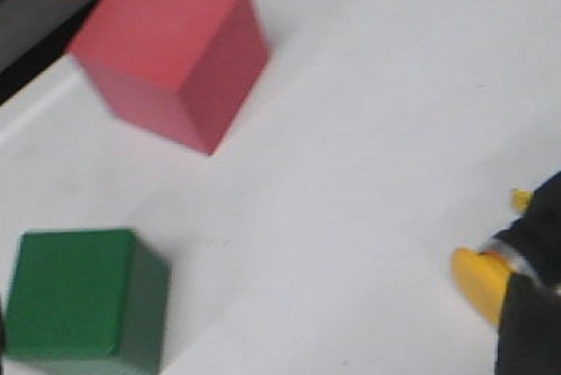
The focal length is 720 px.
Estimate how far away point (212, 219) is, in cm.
32.9
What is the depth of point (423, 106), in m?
0.330
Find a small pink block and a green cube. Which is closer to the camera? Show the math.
Small pink block: pixel (171, 47), depth ~ 30.2 cm
Green cube: pixel (85, 313), depth ~ 27.0 cm
Depths: 27.0 < 30.2
Closer: green cube
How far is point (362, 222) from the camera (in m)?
0.313
